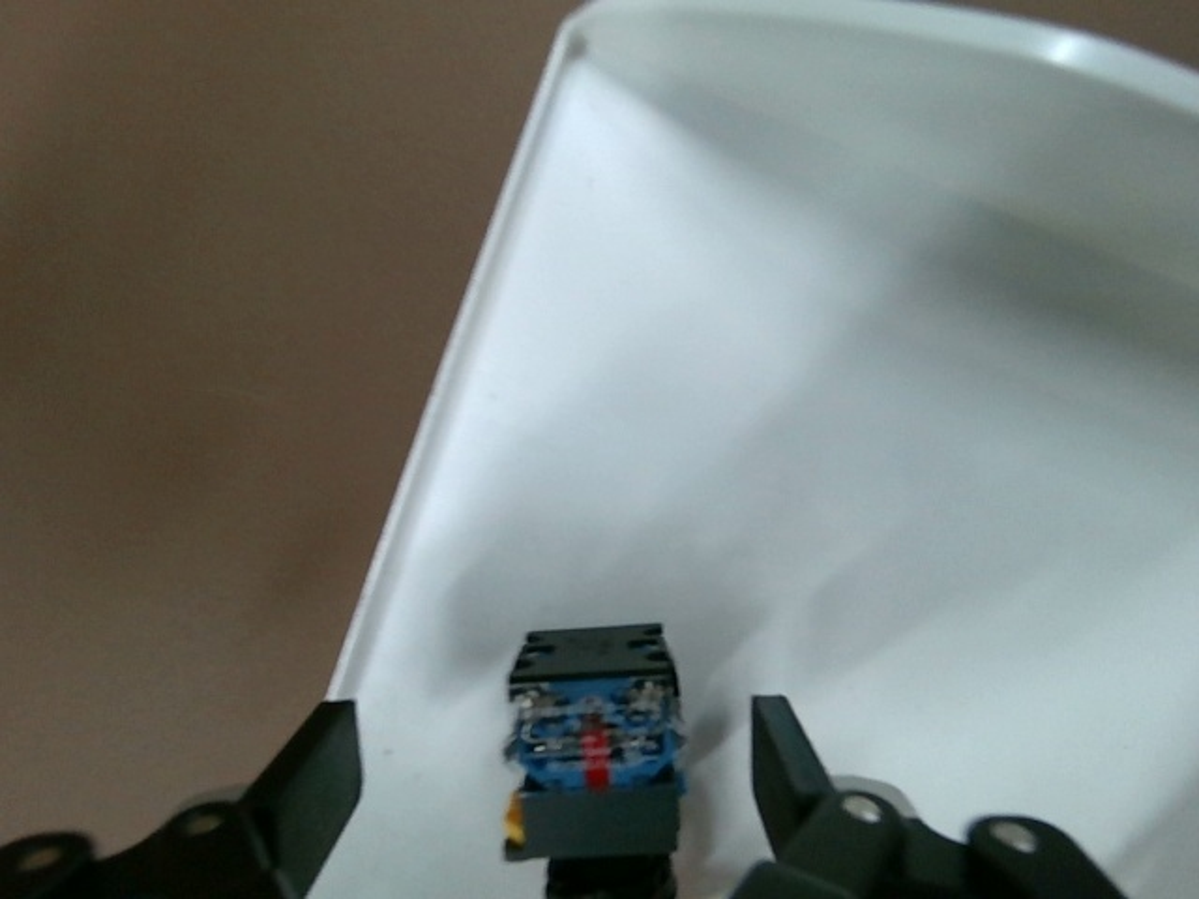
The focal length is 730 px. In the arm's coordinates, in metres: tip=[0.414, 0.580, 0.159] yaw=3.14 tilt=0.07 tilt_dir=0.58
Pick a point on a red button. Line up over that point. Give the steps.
Red button: pixel (594, 740)
Spot straight below the gripper: (561, 691)
Error right in the image ≈ 0.009 m
Error up in the image ≈ -0.008 m
Image right, in the arm's axes = (cos(yaw), sin(yaw)) = (cos(3.14), sin(3.14)) = (-1.000, 0.002)
Image up, in the arm's axes = (-sin(yaw), cos(yaw)) = (-0.002, -1.000)
Move = error right · image right + error up · image up = 0.009 · (-1.000, 0.002) + (-0.008) · (-0.002, -1.000) = (-0.009, 0.008) m
Goal = tip + move = (0.414, 0.580) + (-0.009, 0.008) = (0.405, 0.588) m
Distance to move = √((-0.009)² + 0.008²) = 0.012 m
Lined up before the move (within 0.02 m)? 0.012 < 0.02, so yes
